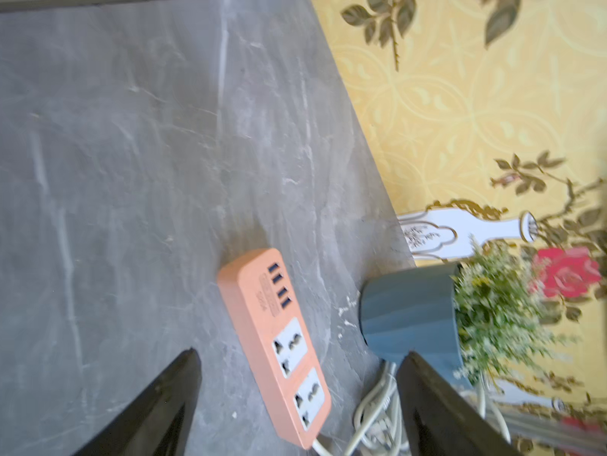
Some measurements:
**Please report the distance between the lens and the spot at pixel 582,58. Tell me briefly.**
Maybe 314 millimeters.

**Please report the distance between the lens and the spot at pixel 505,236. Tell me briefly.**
Maybe 487 millimeters.

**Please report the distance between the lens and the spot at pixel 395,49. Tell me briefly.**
Maybe 384 millimeters.

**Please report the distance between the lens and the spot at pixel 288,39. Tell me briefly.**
Maybe 320 millimeters.

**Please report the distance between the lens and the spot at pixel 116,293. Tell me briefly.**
Maybe 154 millimeters.

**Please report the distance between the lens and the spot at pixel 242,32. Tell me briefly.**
Maybe 260 millimeters.

